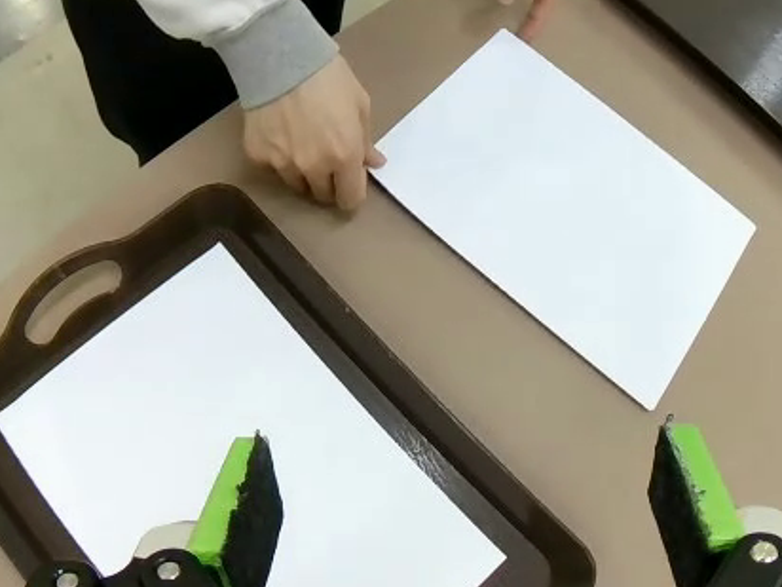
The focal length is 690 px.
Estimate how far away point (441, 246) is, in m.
0.518
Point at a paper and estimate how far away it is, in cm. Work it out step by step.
Location: (517, 168)
Edge pixels: (427, 97), (705, 319)
Size in pixels = √((705 - 427)² + (319 - 97)²) = 356 px
Real size ≈ 29.6 cm
Distance = focal length · real size / size in pixels = 690 · 29.6 / 356 = 57.4 cm
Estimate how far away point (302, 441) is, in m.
0.434
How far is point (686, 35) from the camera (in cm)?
66.5
